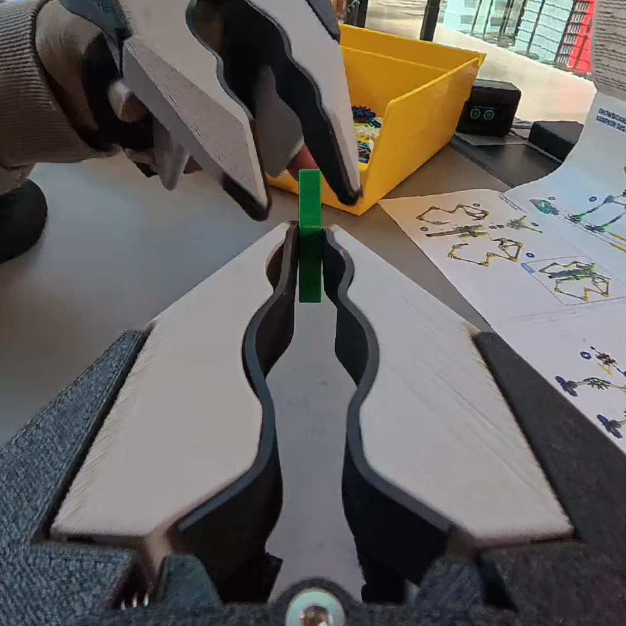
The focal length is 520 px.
Q1. Compare the depth of the spot at pixel [394, 144] and the spot at pixel [243, 198]. Which is farther?
A1. spot at pixel [394, 144]

Q2. Along the optical axis, what's the offset from the spot at pixel [133, 516] to the spot at pixel [90, 3]? Measure in cm. Digits only.
A2. 8.5

Q3. Range to the spot at pixel [574, 392]? Measure in cm. Digits only.
A3. 30.5

